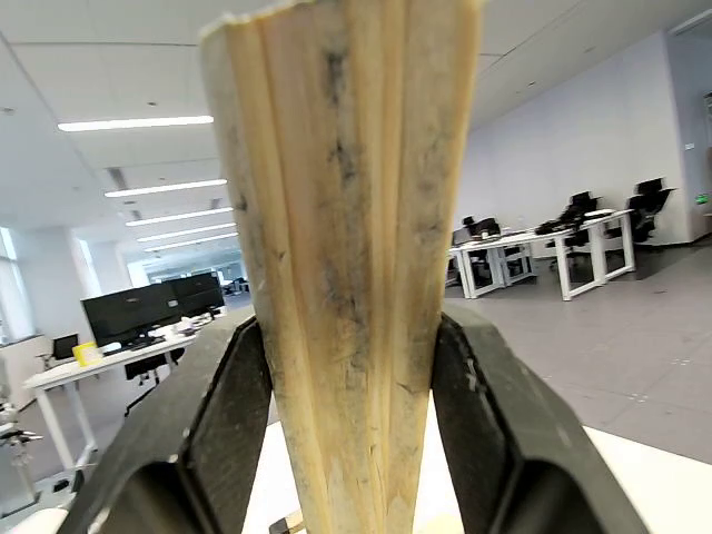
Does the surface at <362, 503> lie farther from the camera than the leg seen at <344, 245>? yep
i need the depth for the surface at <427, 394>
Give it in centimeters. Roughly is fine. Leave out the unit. 9
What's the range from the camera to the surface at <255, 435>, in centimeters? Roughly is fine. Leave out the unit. 8
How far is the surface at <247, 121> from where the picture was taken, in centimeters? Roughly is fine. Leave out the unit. 6
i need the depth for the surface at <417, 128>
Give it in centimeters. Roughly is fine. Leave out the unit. 6
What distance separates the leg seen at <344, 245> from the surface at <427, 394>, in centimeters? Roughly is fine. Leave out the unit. 5
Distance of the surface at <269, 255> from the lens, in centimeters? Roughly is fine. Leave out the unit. 7
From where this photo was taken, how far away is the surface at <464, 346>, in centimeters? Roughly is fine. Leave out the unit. 7
